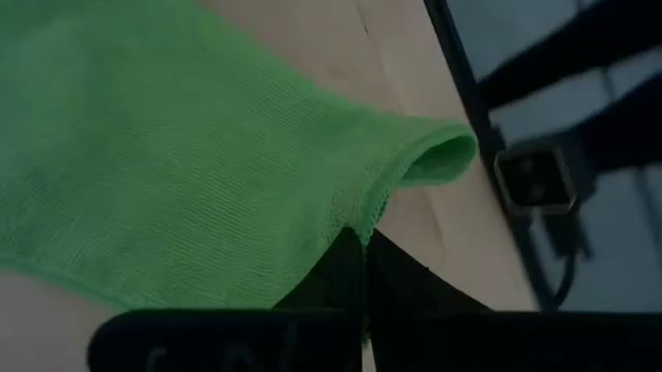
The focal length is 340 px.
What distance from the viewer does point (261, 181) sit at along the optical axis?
0.173 metres

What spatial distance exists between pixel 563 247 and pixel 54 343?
0.288 meters

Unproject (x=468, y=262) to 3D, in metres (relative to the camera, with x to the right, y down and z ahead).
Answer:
(0.091, 0.050, 0.227)

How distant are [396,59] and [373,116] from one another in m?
0.057

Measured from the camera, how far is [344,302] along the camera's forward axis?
0.199 feet

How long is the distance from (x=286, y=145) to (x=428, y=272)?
123mm

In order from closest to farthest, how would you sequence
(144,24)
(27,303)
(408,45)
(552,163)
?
(27,303)
(144,24)
(552,163)
(408,45)

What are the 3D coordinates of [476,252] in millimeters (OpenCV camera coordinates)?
(99, 44, 230)

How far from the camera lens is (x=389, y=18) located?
0.222 metres

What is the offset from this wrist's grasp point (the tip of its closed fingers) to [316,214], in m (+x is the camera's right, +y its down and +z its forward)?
(-0.019, -0.007, 0.056)

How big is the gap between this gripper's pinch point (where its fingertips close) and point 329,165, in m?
0.075

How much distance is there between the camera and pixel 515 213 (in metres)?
0.230

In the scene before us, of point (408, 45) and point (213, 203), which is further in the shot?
point (408, 45)

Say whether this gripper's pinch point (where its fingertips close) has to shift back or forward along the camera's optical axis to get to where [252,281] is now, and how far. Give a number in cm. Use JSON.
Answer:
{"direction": "forward", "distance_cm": 5.4}

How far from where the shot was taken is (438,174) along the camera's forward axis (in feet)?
0.482

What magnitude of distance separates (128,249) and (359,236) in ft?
0.370

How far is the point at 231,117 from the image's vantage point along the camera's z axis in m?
0.173

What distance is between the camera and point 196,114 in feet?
0.550

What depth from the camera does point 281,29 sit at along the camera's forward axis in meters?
0.193

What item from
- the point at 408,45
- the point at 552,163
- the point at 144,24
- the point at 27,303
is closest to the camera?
the point at 27,303

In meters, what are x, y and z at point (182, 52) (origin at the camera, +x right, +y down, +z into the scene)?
(-0.077, -0.070, 0.169)

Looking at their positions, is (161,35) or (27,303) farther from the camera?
(161,35)

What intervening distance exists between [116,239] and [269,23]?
0.138 metres

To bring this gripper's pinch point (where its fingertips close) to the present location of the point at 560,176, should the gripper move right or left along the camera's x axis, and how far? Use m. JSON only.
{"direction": "right", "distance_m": 0.125}

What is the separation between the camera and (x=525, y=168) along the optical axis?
0.213 m

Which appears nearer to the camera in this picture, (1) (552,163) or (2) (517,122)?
(1) (552,163)

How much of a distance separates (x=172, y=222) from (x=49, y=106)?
0.073 meters
